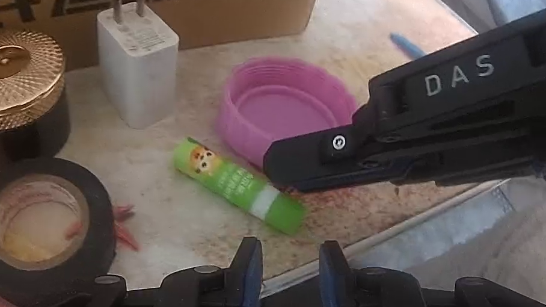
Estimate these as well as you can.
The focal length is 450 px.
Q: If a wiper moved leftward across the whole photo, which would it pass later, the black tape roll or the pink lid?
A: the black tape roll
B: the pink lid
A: A: the black tape roll
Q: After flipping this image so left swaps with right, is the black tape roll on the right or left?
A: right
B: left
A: A: right
